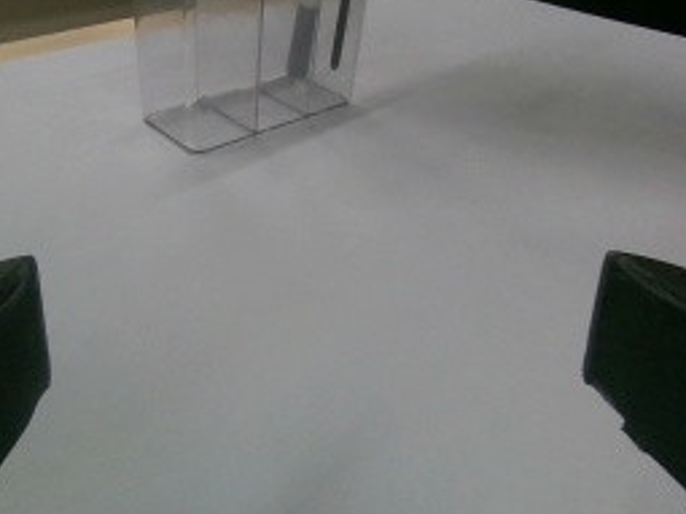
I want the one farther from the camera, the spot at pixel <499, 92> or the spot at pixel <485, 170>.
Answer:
The spot at pixel <499, 92>
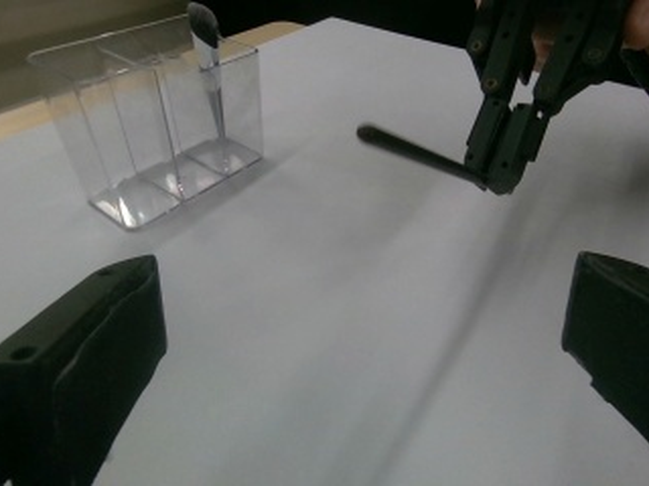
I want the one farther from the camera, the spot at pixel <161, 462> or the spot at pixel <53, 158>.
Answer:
The spot at pixel <53, 158>
